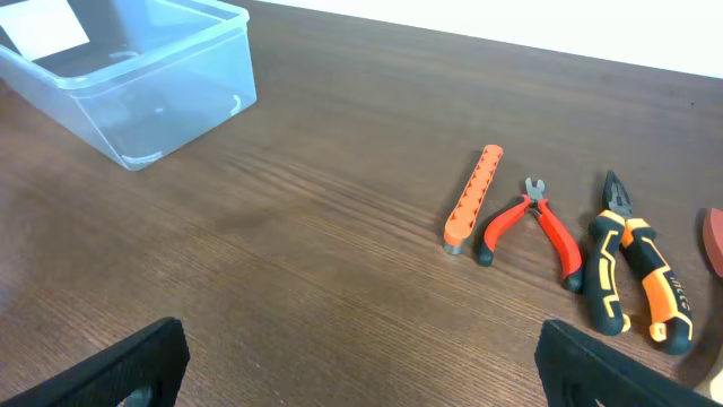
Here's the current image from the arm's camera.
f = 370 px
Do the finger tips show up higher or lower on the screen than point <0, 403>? In the image, the finger tips appear higher than point <0, 403>.
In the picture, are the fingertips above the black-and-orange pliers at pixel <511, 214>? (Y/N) N.
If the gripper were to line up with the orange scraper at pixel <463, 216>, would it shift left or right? Right, I think.
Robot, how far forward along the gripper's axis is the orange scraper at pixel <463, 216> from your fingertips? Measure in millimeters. Looks like 173 millimeters.
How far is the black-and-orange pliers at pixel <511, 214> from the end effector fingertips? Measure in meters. approx 0.230 meters
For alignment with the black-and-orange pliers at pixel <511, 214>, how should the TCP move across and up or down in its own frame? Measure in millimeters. The in-plane displacement from the gripper axis to the black-and-orange pliers at pixel <511, 214> amounts to 119 millimeters to the right and 57 millimeters down.
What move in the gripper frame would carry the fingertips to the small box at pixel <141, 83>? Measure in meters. The TCP reaches the small box at pixel <141, 83> after a tool-frame translation of 0.185 meters to the left, 0.035 meters up and 0.248 meters forward.
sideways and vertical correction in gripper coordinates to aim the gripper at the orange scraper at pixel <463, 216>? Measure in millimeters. The in-plane displacement from the gripper axis to the orange scraper at pixel <463, 216> amounts to 78 millimeters to the right and 52 millimeters down.
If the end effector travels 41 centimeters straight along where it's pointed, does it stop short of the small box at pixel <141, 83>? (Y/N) N.
